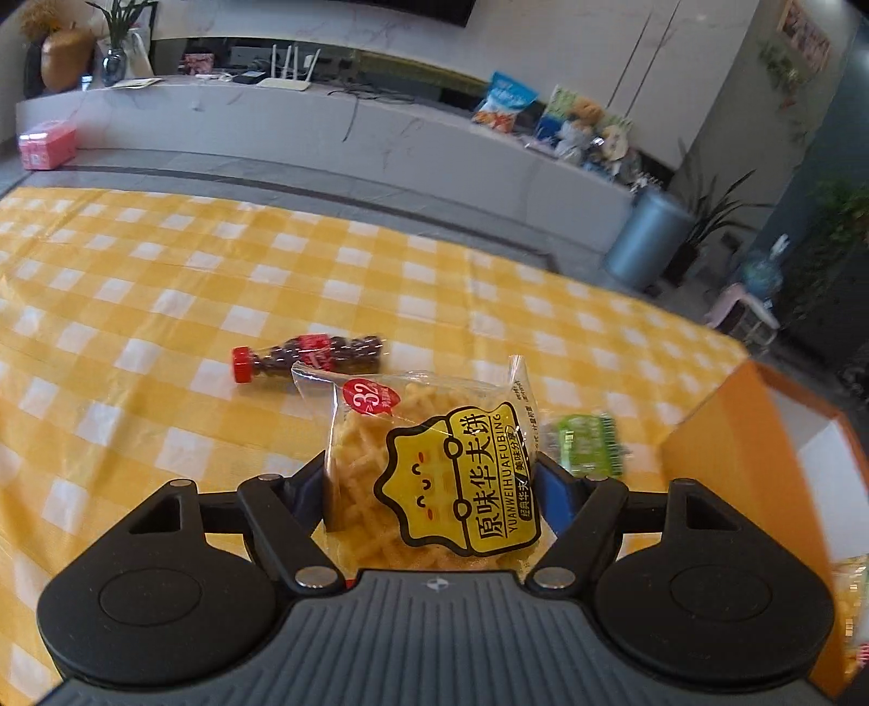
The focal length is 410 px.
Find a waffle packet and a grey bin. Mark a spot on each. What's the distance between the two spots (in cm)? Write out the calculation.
Waffle packet: pixel (429, 459), depth ≈ 12.1 cm
Grey bin: pixel (659, 224), depth ≈ 133.2 cm
Offset in the image plane ≈ 99.8 cm
Depth offset = 133.2 - 12.1 = 121.1 cm
Straight-line distance = √(offset in the image plane² + depth offset²) = √(99.8² + 121.1²) = 156.9 cm
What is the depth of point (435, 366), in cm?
29.3
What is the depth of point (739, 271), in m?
1.85
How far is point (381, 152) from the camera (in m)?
1.35
